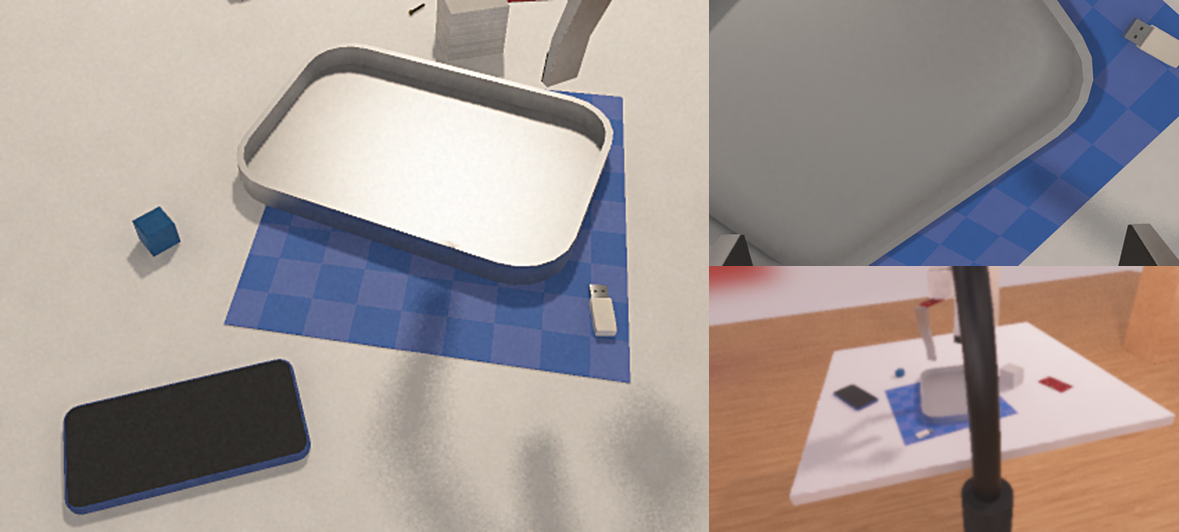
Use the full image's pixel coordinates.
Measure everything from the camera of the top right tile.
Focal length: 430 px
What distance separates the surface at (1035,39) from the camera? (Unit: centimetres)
~24.8 centimetres.
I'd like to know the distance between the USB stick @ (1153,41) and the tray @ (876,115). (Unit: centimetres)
~16.9 centimetres.
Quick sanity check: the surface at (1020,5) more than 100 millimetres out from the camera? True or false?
True.
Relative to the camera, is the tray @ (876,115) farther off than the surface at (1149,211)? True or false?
False.
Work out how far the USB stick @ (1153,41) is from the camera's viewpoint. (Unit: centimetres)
~24.6 centimetres.
